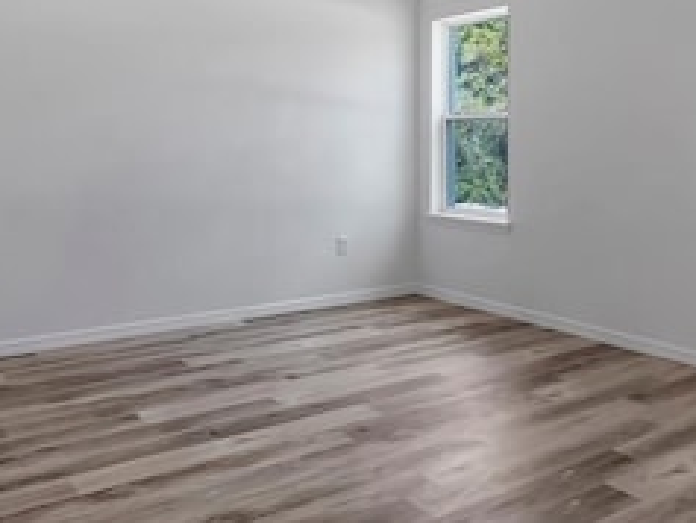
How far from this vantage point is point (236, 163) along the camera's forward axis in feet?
18.7

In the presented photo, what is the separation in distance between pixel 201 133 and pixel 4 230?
1276 millimetres

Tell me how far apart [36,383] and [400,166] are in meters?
3.08

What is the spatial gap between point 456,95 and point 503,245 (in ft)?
4.51

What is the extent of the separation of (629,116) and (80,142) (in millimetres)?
3219

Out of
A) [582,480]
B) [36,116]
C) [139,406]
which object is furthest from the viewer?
[36,116]

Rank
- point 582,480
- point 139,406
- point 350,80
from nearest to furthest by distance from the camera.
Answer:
1. point 582,480
2. point 139,406
3. point 350,80

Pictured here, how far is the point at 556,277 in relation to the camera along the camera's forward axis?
17.0 feet

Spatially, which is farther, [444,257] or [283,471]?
[444,257]

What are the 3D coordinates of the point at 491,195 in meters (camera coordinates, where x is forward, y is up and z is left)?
(5.96, 0.49, -1.08)

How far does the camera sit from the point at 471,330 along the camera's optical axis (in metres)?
5.25

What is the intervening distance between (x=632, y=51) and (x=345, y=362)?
2.40 meters

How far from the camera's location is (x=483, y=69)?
5987 millimetres

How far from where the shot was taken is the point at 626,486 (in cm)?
279

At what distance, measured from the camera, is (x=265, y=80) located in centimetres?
575

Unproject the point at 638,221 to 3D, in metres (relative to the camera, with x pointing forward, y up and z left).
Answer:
(4.56, 0.23, -1.69)

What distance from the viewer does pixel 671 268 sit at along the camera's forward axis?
4.37m

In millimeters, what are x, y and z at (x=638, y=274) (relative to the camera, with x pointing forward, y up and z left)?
(4580, -77, -1695)

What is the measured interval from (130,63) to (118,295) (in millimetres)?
1410

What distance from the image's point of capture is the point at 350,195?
20.3 feet

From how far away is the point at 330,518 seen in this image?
2716 millimetres

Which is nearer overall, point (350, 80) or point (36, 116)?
point (36, 116)

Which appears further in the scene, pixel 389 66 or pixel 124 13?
pixel 389 66
